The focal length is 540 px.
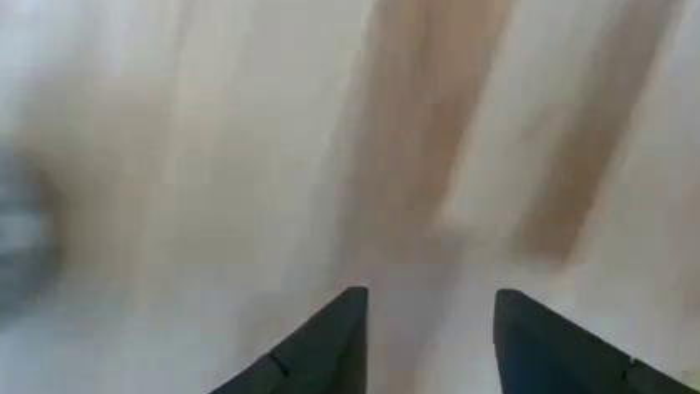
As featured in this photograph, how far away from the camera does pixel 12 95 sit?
22.9cm

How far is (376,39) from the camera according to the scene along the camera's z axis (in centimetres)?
17.4

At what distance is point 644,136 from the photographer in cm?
14.9

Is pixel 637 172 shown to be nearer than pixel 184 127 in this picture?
Yes

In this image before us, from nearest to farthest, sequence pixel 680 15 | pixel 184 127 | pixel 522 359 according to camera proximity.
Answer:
pixel 522 359, pixel 680 15, pixel 184 127

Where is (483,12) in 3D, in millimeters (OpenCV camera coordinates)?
(40, -55, 162)

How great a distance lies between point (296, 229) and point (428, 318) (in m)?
0.054

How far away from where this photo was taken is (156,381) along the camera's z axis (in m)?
0.216

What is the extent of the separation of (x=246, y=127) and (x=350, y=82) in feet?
0.135

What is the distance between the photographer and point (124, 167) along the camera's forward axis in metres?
0.213

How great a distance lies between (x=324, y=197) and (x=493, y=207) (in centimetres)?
5.6

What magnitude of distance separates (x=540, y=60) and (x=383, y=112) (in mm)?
50

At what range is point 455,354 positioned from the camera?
17.3 centimetres

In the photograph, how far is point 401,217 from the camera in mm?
176

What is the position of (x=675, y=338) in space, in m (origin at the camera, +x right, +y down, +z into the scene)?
(0.096, 0.041, 0.150)

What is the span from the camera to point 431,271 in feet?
0.570

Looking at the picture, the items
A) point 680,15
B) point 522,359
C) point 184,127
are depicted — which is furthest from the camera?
point 184,127

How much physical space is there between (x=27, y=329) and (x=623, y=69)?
250mm

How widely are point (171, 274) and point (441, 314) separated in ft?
0.342

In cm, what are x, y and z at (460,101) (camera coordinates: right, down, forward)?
(3.4, -2.9, 16.6)

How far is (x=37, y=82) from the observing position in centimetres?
22.4

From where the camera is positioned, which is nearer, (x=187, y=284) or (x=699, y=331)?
(x=699, y=331)
